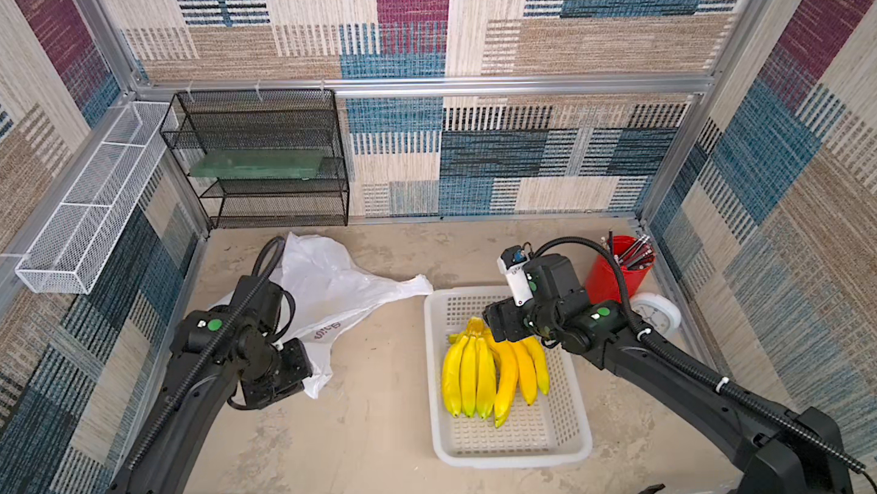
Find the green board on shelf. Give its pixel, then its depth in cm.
(215, 164), 100.6 cm
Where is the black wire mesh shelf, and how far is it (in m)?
(274, 157), 1.060 m
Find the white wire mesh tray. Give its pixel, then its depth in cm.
(109, 204), 72.4 cm
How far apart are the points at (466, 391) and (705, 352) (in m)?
0.58
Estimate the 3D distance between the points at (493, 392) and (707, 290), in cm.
57.3
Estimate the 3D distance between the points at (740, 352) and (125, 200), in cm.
118.2
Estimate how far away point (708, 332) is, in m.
1.04
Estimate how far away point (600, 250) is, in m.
0.66
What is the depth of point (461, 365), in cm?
90.5
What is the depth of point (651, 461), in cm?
85.0
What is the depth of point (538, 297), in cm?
66.3
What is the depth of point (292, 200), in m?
1.22
